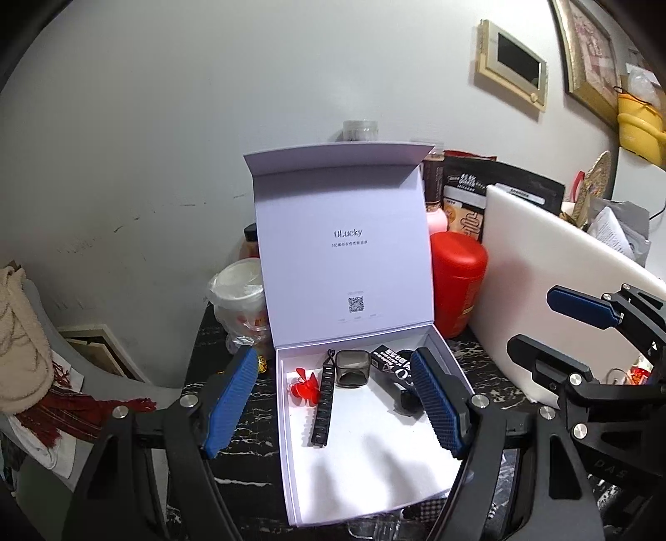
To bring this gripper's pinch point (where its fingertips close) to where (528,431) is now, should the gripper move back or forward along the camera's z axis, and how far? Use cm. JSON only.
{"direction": "back", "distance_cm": 7.7}

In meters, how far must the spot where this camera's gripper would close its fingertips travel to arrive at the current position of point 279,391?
0.189

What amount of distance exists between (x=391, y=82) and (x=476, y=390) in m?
0.530

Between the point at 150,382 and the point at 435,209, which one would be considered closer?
the point at 435,209

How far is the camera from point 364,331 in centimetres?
33.3

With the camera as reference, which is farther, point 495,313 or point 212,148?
point 212,148

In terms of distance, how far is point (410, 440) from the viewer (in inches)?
10.23

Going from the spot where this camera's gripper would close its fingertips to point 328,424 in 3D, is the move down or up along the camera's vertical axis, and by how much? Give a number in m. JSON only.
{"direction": "down", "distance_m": 0.133}

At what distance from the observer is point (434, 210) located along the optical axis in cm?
39.5

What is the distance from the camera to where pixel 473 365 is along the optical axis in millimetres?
342

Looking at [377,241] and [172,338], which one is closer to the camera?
[377,241]

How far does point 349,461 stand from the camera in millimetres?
244

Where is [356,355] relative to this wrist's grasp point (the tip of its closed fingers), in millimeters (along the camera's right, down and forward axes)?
(33, 61, 193)

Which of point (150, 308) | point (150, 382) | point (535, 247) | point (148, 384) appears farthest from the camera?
point (150, 382)

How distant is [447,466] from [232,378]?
288 millimetres

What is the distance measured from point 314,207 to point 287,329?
15.8 centimetres

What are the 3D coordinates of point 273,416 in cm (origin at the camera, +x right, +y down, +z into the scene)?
(-7.7, 17.9, 30.0)

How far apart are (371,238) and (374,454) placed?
0.881ft

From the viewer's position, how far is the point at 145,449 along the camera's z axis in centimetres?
5.9

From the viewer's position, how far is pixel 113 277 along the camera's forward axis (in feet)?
1.570

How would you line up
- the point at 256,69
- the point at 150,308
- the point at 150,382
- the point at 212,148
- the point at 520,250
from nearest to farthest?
the point at 520,250 < the point at 256,69 < the point at 212,148 < the point at 150,308 < the point at 150,382

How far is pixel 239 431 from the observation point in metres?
0.278

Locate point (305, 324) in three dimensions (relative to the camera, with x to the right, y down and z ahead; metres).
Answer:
(-0.034, 0.055, 0.323)

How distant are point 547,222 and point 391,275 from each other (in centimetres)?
21.5

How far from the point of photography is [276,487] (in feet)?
0.716

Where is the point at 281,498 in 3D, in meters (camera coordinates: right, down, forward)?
(-0.057, 0.245, 0.207)

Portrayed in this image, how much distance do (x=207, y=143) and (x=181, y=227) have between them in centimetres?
18.0
